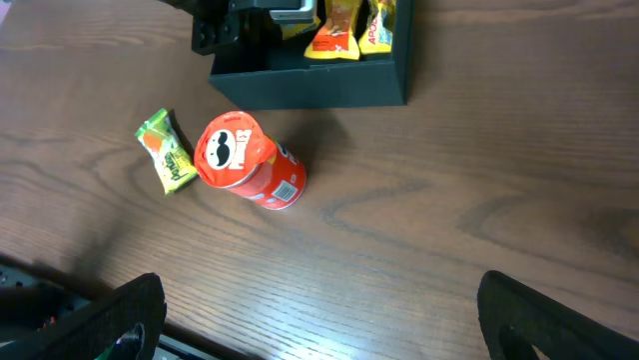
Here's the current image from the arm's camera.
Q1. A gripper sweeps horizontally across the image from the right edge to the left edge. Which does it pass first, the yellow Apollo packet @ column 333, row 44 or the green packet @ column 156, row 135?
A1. the yellow Apollo packet

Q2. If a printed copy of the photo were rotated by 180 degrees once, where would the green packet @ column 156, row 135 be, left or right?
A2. right

